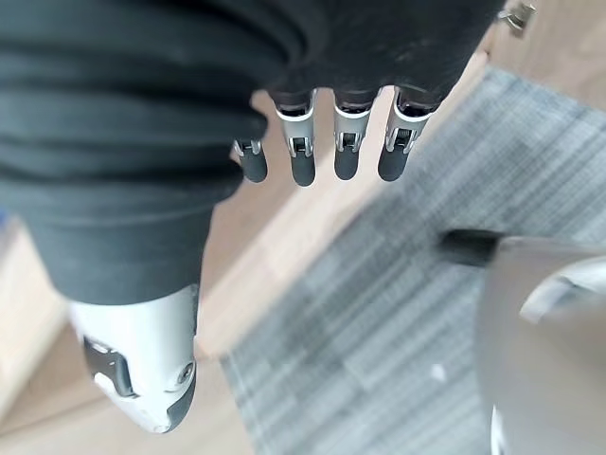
the point at (268, 307) camera range (centimetres) = 70
closer to camera (the point at (117, 426) vs the point at (433, 214)) = point at (117, 426)
camera-to-point at (328, 413) distance (centimetres) = 64
the point at (359, 108) depth estimate (centimetres) = 13
the point at (213, 377) camera range (centimetres) = 65
point-to-point distance the point at (213, 377)–the point at (433, 214) (centimetres) = 57
sensor-to-point at (209, 282) distance (centimetres) = 69
